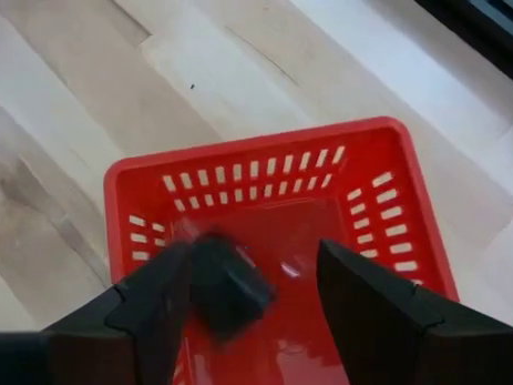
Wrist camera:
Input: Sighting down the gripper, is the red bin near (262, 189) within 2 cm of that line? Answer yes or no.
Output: yes
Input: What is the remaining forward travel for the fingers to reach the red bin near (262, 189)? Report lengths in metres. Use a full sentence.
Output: The forward offset of the red bin near (262, 189) from the gripper's fingertips along the approach axis is 0.06 m.
